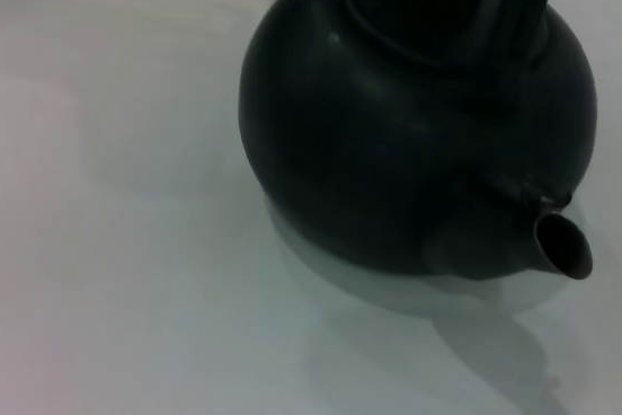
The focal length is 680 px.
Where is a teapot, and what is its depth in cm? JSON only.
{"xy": [418, 109], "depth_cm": 20.3}
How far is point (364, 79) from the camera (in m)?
0.208
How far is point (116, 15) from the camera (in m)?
0.337
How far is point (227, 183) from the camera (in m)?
0.277
